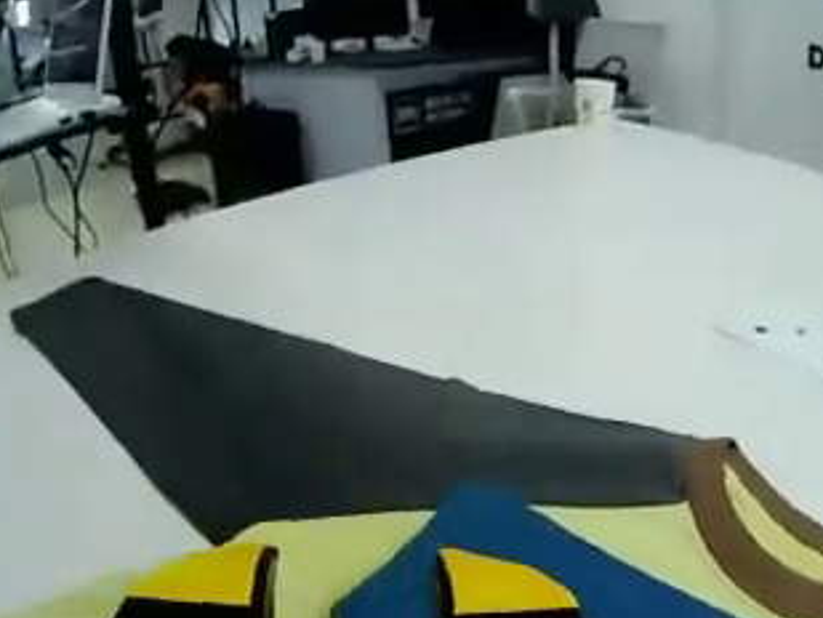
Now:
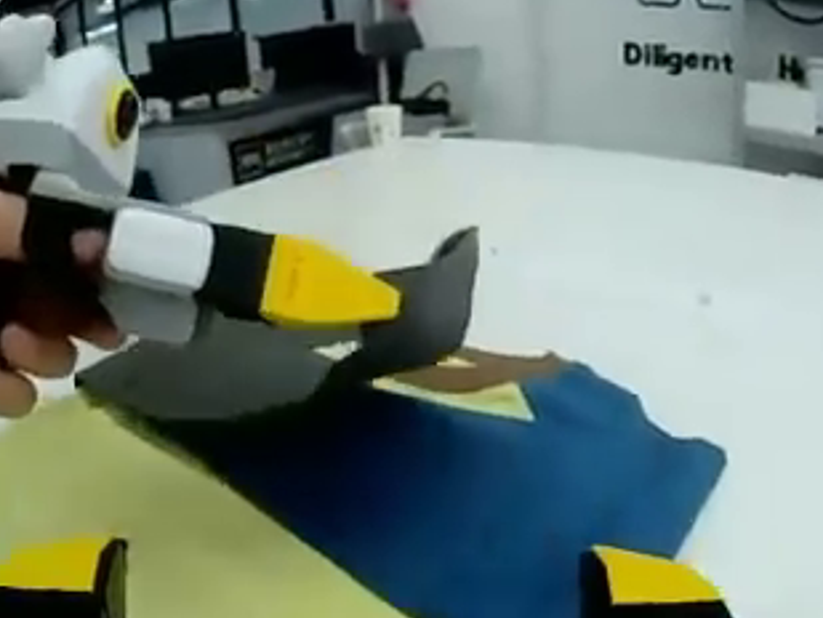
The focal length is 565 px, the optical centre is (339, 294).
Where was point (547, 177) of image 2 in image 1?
[799, 208]
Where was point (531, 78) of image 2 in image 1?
[712, 67]
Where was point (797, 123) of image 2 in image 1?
out of view
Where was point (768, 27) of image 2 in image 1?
out of view
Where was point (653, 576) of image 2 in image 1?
on the gripper
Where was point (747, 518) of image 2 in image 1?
out of view
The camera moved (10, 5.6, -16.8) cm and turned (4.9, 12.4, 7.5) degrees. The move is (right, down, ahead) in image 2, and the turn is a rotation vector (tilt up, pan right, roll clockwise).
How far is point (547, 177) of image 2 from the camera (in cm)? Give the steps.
In image 1: (799, 208)
Lens distortion: too large to triangulate
Depth ~ 77.0 cm
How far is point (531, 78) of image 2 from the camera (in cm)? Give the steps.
In image 1: (712, 67)
Lens distortion: too large to triangulate
Depth ~ 231.8 cm
